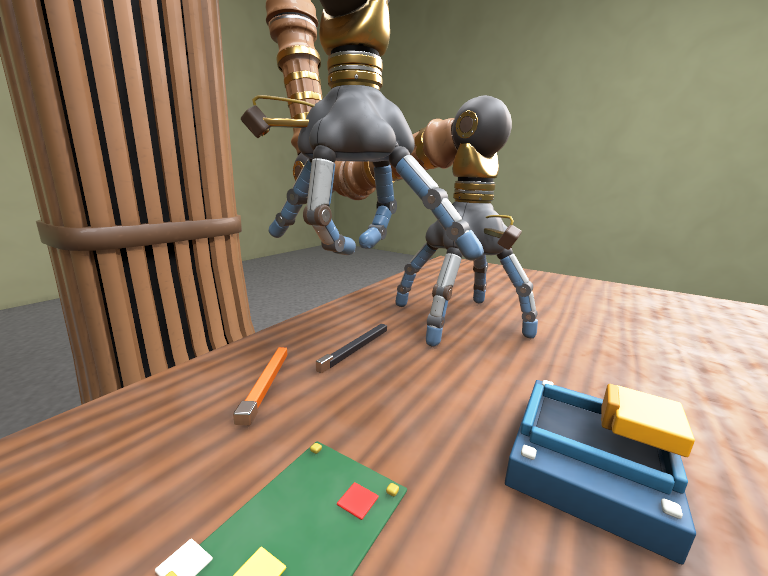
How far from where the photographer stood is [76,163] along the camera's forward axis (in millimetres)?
614

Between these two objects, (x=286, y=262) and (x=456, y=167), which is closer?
(x=456, y=167)

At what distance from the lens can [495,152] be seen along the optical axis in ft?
1.627

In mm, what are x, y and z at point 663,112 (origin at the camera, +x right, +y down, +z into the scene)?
(2615, -1642, 3256)

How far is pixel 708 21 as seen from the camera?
2975 mm

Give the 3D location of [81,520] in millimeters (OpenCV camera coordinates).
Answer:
(-199, 153, 229)

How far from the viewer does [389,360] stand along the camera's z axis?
44.9 centimetres

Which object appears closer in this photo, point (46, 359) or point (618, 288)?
point (618, 288)

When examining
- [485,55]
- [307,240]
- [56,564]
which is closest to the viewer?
[56,564]

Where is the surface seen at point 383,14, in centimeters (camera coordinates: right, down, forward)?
(0.0, -27.1, 34.4)

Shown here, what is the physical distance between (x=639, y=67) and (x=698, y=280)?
211.6cm

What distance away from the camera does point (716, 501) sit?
0.264m

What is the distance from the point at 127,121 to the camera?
2.137 ft

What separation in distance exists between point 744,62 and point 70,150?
4570 millimetres

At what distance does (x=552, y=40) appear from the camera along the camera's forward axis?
356.1 centimetres

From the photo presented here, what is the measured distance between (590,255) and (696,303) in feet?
11.557

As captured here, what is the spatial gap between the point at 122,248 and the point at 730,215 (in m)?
4.494

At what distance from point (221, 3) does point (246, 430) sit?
4.541 m

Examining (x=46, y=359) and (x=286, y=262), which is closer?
(x=46, y=359)

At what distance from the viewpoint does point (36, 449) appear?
0.285m

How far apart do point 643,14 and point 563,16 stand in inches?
26.88

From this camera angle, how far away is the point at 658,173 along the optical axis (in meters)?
3.378

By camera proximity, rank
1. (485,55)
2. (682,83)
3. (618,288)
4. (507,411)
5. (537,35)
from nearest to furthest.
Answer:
1. (507,411)
2. (618,288)
3. (682,83)
4. (537,35)
5. (485,55)
